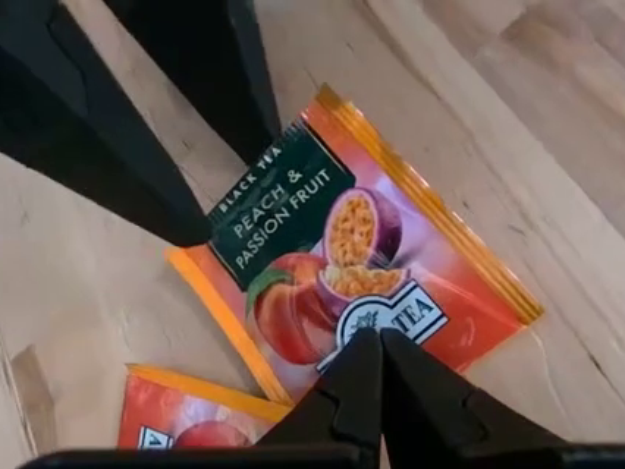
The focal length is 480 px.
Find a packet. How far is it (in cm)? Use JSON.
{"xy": [339, 254], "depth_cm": 11.9}
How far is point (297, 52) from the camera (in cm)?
13.4
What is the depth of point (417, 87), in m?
0.119
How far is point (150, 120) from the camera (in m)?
0.152
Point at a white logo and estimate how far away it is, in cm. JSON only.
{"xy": [153, 437], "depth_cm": 13.3}
